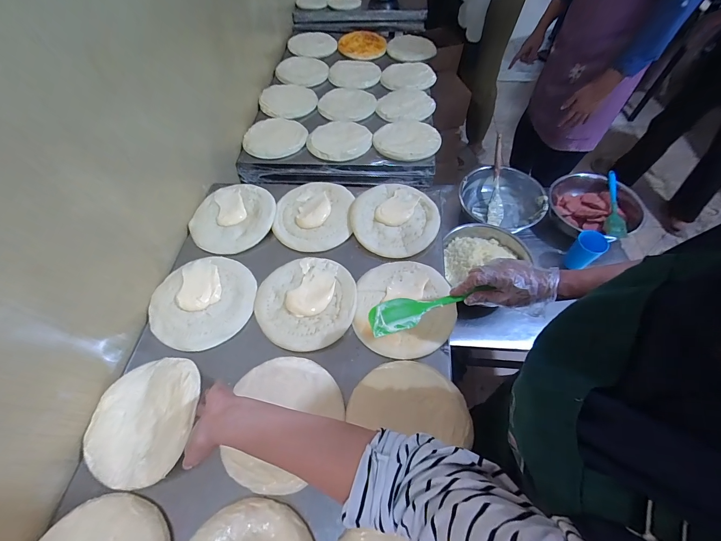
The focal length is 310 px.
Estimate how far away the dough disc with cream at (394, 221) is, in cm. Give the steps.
Edge pixels: (348, 220), (440, 220)
Physical span ≈ 21.3 cm
Span in pixels = 440 - 348 = 92 px
Depth = focal length * physical span / span in pixels = 310 * 21.3 / 92 = 71.8 cm
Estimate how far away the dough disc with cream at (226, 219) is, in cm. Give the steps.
Edge pixels: (189, 220), (273, 219)
Physical span ≈ 20.1 cm
Span in pixels = sqrt((273 - 189)^2 + (220 - 219)^2) = 84 px
Depth = focal length * physical span / span in pixels = 310 * 20.1 / 84 = 74.2 cm
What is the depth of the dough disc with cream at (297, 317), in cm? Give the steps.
Edge pixels: (253, 304), (356, 304)
Physical span ≈ 20.4 cm
Span in pixels = 356 - 253 = 103 px
Depth = focal length * physical span / span in pixels = 310 * 20.4 / 103 = 61.4 cm
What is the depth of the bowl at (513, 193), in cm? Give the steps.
Edge pixels: (459, 199), (548, 199)
Physical span ≈ 29.3 cm
Span in pixels = 548 - 459 = 89 px
Depth = focal length * physical span / span in pixels = 310 * 29.3 / 89 = 102.1 cm
